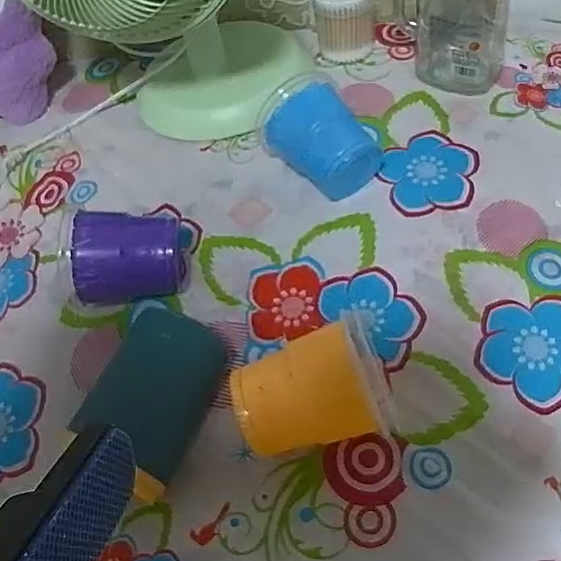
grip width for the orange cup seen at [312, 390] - 0.06 m
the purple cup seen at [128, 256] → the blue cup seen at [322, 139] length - 0.16 m
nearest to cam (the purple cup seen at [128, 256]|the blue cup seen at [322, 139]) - the purple cup
